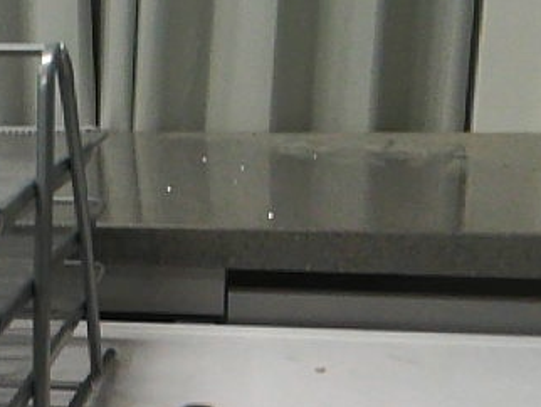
Is it point [437, 231] or point [39, 182] that's closer to the camera? Point [39, 182].
I need to know: is point [160, 311] nearer the camera than point [315, 103] is? Return a boolean. True
For the log: distance between point [247, 74] and point [39, 182]? ~87.4 cm.
